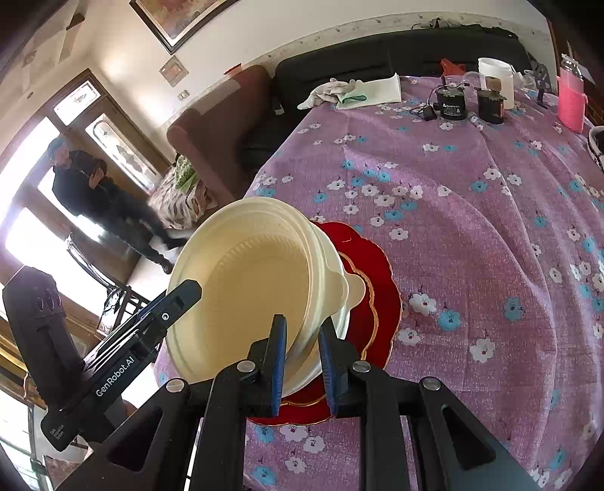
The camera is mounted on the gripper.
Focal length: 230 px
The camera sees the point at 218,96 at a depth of 44.0 inches.
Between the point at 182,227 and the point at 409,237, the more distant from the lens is the point at 182,227.
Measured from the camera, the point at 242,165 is 55.6 inches away.
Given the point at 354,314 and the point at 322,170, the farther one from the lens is the point at 322,170.
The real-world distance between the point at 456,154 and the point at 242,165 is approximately 54.4 inches.
